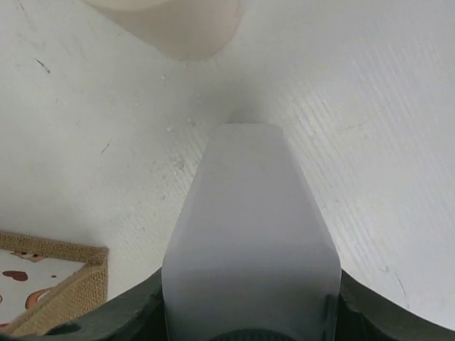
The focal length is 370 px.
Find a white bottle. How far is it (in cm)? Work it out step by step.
Position in the image: (251, 272)
Opposite edges: (162, 283), (339, 283)
Apparent span = 339 - 162 = 177 px
Actual span: about 4.6 cm
Distance = focal length * actual span / apparent span = 370 * 4.6 / 177 = 9.6 cm
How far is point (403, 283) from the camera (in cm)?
29.6
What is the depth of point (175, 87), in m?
0.261
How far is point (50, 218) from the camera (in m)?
0.287
